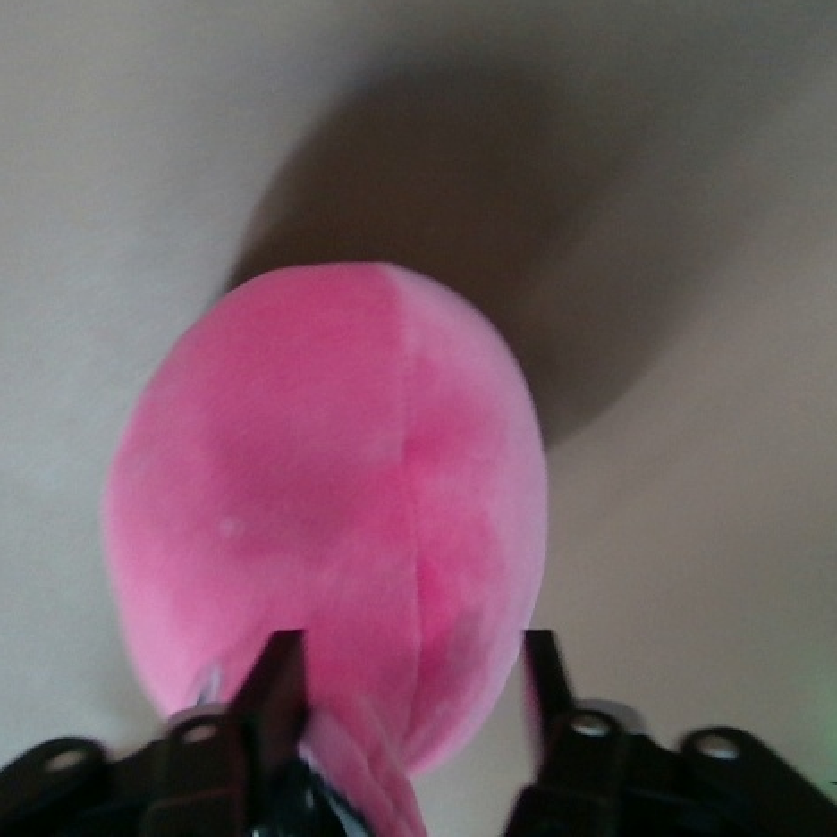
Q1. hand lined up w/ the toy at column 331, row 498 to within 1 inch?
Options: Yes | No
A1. No

